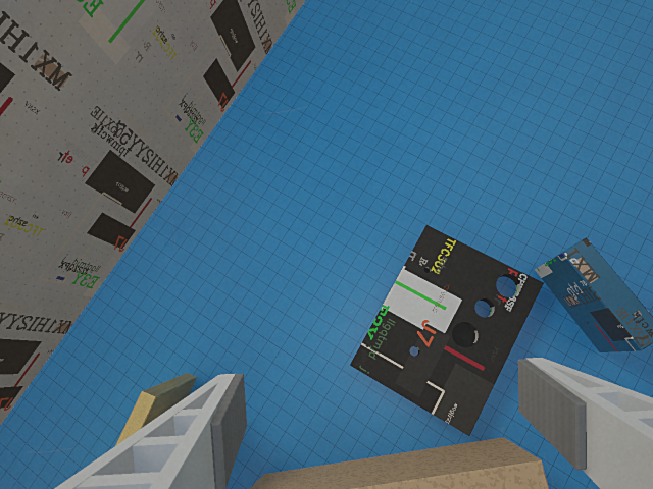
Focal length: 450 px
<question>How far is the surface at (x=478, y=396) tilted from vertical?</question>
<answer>90°</answer>
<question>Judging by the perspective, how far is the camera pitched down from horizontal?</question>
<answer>74°</answer>
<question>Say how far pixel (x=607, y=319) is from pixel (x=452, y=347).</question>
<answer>11 cm</answer>
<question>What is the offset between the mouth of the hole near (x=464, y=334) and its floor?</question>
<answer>1 cm</answer>
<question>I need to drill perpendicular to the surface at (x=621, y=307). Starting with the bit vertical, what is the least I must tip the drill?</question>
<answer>0°</answer>
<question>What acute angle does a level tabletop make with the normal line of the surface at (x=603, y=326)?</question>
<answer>0°</answer>
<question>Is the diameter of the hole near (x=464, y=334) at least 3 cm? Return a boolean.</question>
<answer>false</answer>
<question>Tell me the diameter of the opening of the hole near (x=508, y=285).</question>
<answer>2 cm</answer>
